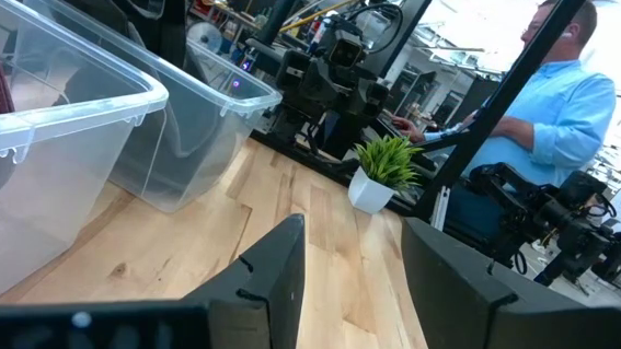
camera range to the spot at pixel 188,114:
13.6 inches.
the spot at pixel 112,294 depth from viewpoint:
10.8 inches.
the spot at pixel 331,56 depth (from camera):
23.0 inches.
